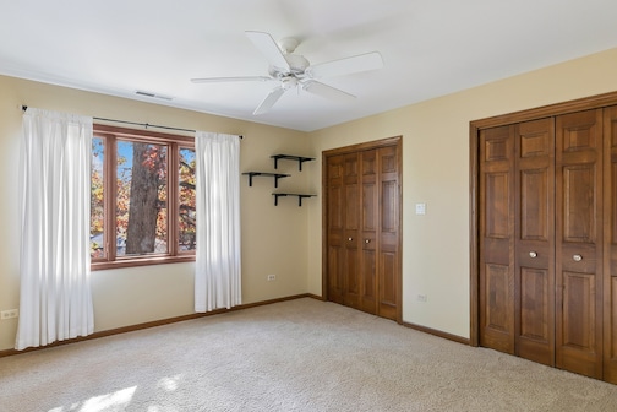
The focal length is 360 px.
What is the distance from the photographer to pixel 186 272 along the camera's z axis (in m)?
4.39

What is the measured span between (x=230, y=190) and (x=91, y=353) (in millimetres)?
2263

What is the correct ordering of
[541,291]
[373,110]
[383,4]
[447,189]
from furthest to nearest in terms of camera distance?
[373,110]
[447,189]
[541,291]
[383,4]

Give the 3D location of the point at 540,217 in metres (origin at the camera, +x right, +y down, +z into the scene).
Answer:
(2.05, 0.11, 3.14)

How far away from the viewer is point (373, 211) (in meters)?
4.66

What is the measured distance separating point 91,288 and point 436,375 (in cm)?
342

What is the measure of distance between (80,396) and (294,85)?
8.91 feet

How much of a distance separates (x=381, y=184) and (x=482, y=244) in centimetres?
146

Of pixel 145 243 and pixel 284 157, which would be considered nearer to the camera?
pixel 145 243

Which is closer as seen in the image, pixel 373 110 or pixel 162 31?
pixel 162 31

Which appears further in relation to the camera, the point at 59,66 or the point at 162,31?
the point at 59,66

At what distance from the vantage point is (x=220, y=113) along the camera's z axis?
4.62 m

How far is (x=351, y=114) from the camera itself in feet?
15.2

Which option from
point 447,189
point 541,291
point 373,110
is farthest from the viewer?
point 373,110

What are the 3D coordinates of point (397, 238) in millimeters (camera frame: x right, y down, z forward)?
(1078, 396, 4318)

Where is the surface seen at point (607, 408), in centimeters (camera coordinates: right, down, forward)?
(201, 136, 235)

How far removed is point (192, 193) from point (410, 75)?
2864 mm

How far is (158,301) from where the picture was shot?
13.7 ft

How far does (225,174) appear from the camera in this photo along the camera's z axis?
4583mm

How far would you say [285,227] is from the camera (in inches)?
210

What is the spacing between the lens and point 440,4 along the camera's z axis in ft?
7.09

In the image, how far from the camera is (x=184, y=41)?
2665mm

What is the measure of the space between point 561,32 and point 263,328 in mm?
3792
